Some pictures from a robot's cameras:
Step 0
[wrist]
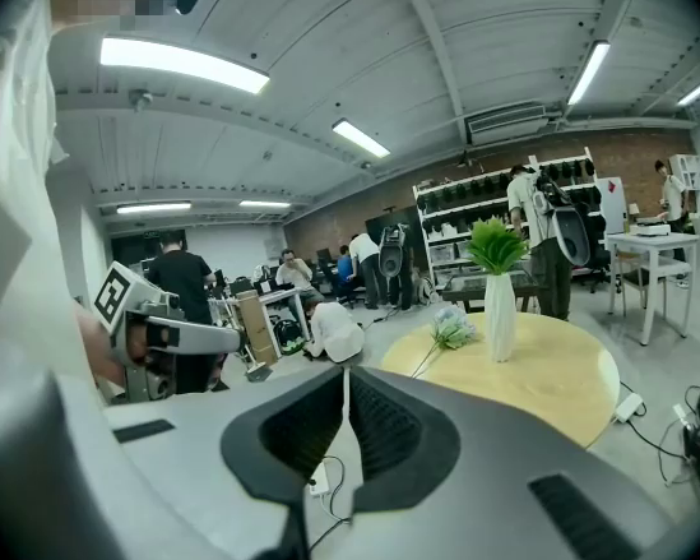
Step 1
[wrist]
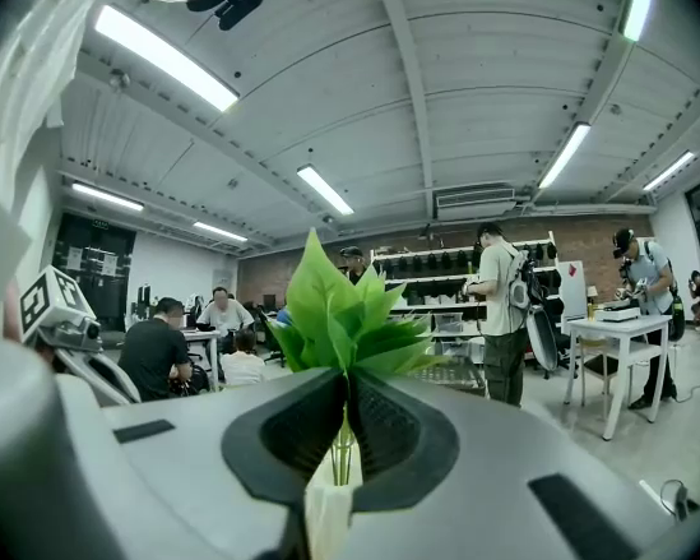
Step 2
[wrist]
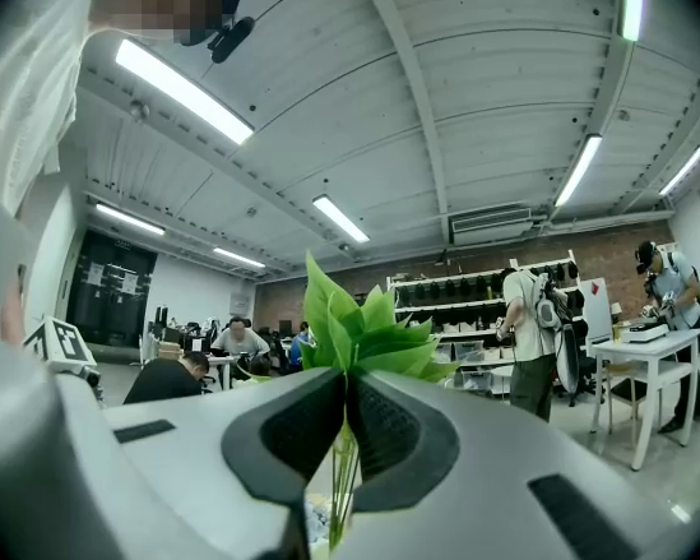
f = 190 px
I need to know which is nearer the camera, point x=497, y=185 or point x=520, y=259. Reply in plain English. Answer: Point x=497, y=185, it seems.
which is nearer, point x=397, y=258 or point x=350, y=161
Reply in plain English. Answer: Point x=350, y=161 sits closer.
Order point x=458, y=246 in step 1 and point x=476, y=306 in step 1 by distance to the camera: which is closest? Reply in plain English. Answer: The nearer one is point x=476, y=306 in step 1.
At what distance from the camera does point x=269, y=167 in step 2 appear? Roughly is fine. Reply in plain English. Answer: 7 feet.
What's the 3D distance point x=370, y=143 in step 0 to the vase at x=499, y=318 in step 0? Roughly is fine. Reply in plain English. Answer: 9 feet or so.
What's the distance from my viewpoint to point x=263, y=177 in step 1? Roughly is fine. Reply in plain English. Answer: Around 8 feet.
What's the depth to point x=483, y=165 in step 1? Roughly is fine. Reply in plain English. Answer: It's about 7 feet away.
